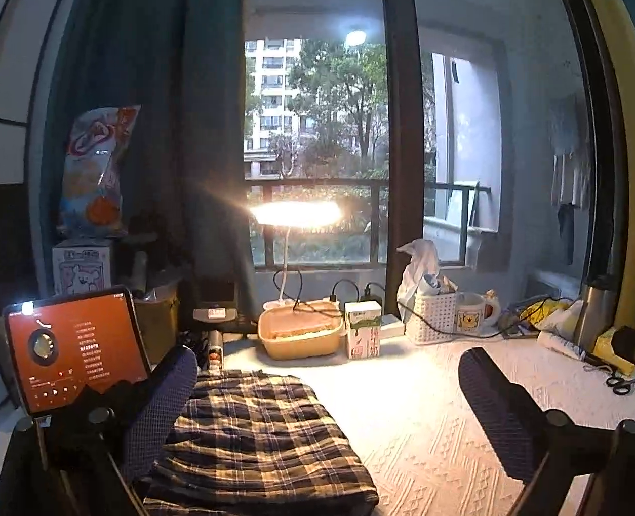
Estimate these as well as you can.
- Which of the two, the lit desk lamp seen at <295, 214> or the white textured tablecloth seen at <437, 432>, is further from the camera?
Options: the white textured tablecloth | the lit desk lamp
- the lit desk lamp
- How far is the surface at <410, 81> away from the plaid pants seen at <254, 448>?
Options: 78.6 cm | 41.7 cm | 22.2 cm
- 78.6 cm
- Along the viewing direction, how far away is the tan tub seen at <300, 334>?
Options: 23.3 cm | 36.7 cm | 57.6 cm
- 57.6 cm
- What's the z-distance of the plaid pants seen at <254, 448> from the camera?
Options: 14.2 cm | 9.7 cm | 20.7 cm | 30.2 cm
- 30.2 cm
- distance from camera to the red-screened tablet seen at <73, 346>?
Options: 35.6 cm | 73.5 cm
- 35.6 cm
